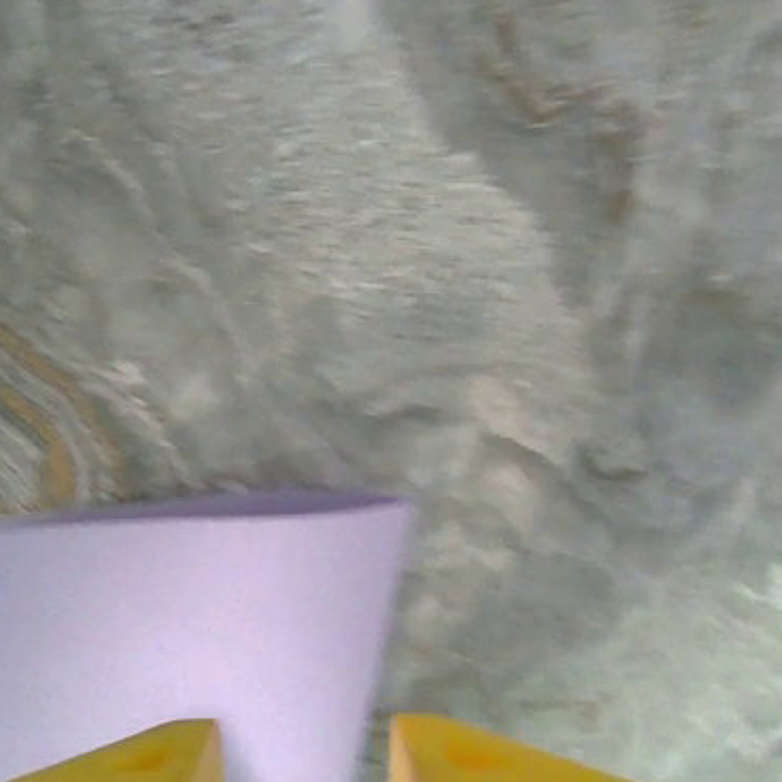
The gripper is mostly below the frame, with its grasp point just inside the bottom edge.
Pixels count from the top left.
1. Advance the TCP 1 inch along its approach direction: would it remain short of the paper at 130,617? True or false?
True.
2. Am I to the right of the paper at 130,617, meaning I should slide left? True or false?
True.
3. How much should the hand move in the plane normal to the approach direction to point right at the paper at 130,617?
0.030 m to the left and 0.021 m down.
